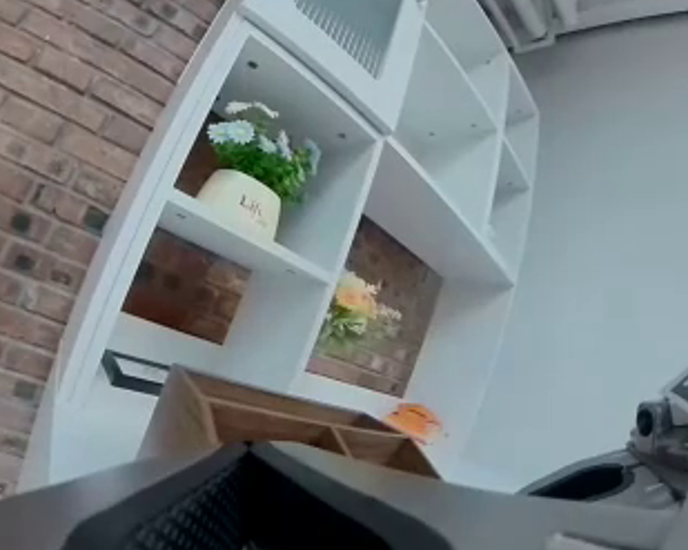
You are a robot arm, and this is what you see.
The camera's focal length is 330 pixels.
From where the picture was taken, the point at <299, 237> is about 56 cm away.
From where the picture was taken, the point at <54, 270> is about 45 cm away.
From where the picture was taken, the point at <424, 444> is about 89 cm away.
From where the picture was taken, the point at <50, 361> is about 45 cm away.
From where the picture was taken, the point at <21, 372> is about 41 cm away.
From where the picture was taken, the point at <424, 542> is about 5 cm away.
